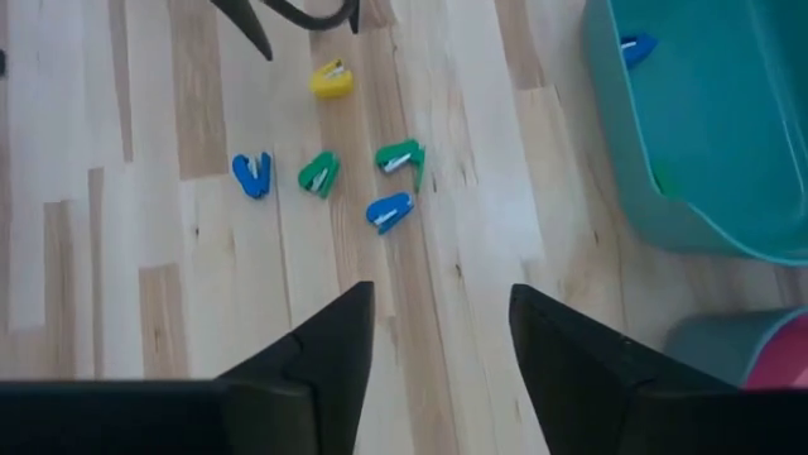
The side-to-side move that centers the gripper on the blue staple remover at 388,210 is 1.0 in to the left.
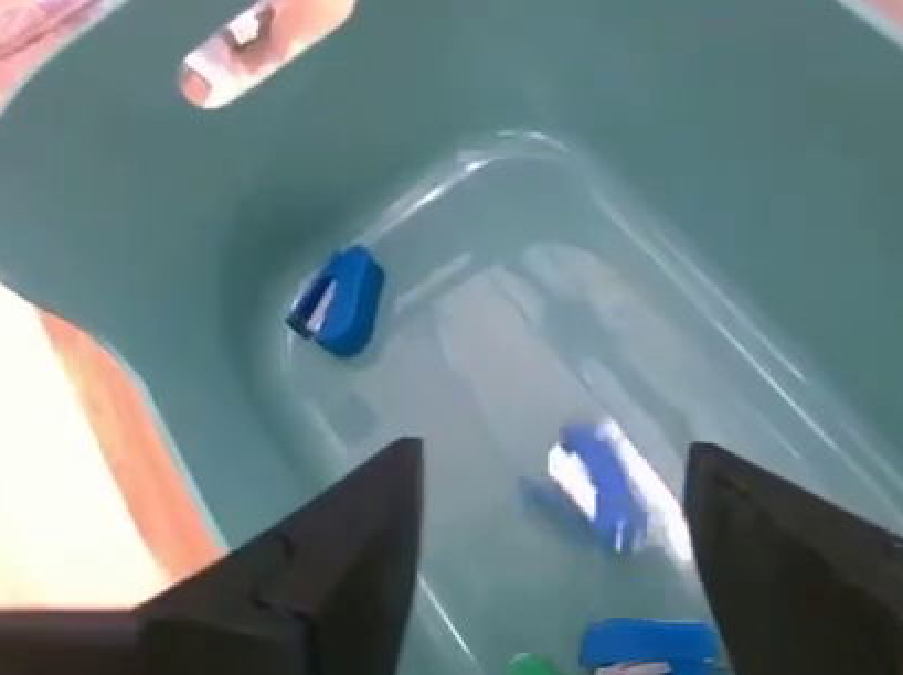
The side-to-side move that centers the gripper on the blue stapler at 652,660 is 1.4 in to the right.
